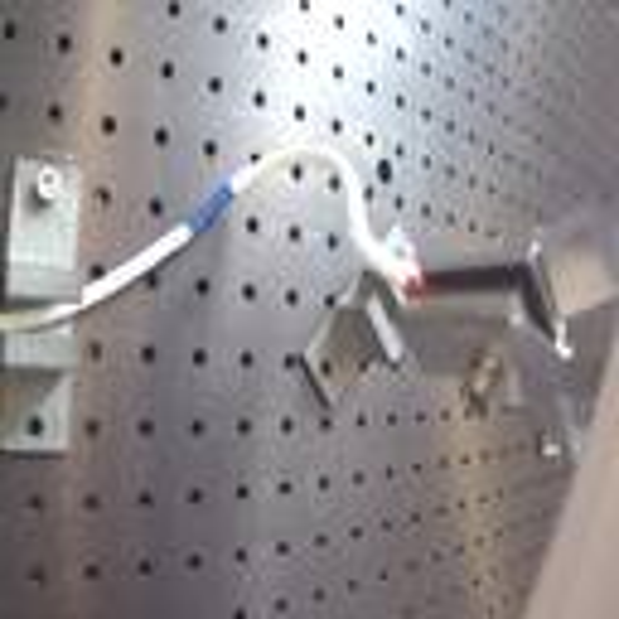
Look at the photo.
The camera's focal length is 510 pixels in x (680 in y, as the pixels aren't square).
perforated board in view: yes
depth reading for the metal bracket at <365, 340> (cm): 27.3
